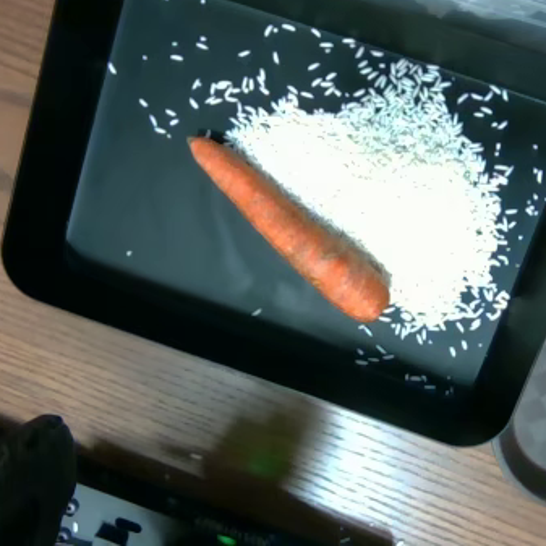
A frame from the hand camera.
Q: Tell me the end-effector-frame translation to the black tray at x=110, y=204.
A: Left by 4.6 inches / down by 1.3 inches / forward by 8.3 inches.
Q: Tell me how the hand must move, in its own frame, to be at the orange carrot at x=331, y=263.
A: Right by 0.3 inches / down by 1.9 inches / forward by 6.6 inches.
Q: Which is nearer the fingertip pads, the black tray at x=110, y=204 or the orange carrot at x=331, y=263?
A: The orange carrot.
